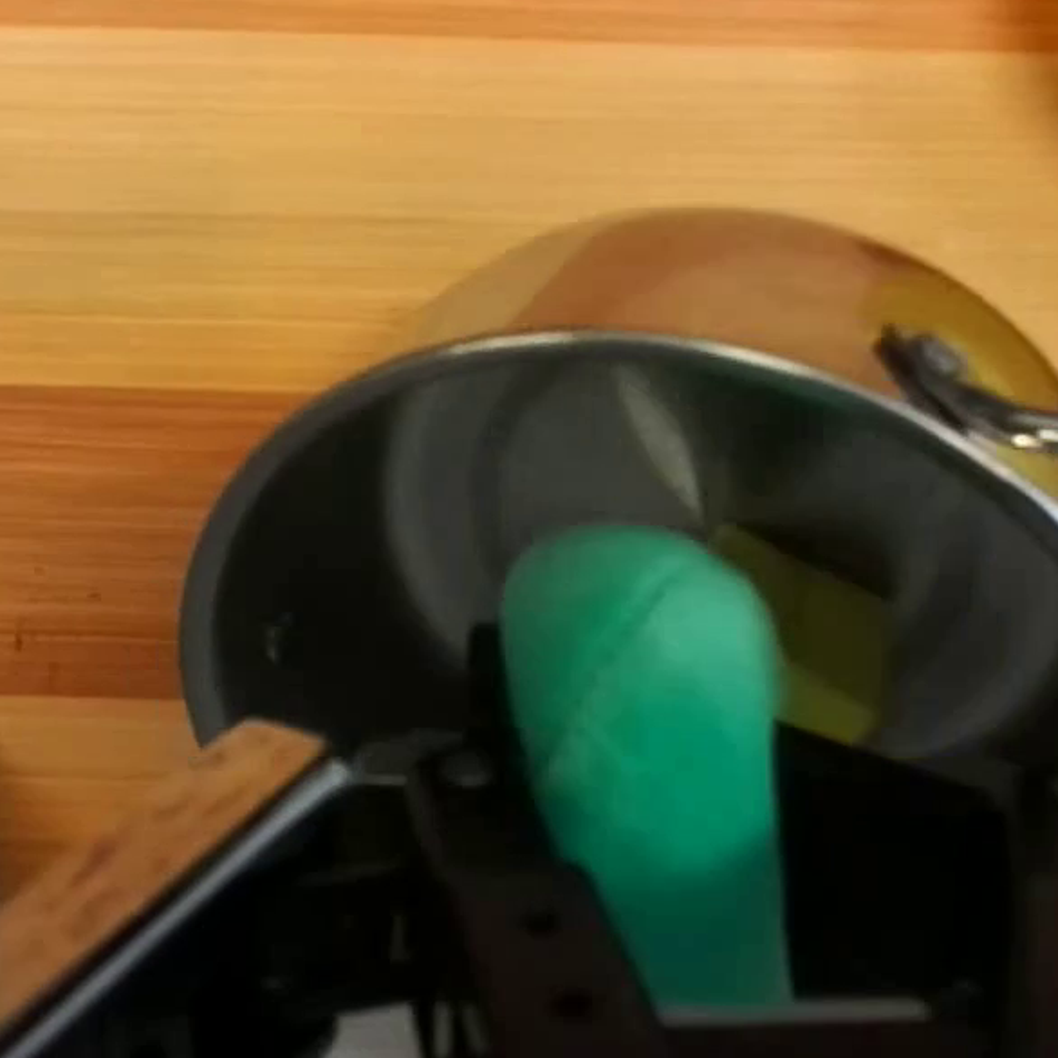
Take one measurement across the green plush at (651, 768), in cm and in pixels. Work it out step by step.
Physical size ≈ 2.5 cm
Edge pixels: (532, 772), (774, 765)
Apparent size = √((774 - 532)² + (772 - 765)²) = 242 px
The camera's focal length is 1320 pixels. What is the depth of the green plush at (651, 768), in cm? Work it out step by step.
Distance = focal length · physical size / apparent size = 1320 · 2.5 / 242 = 13.6 cm
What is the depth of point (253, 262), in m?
0.235
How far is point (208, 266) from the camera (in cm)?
23.6
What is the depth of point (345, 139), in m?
0.229
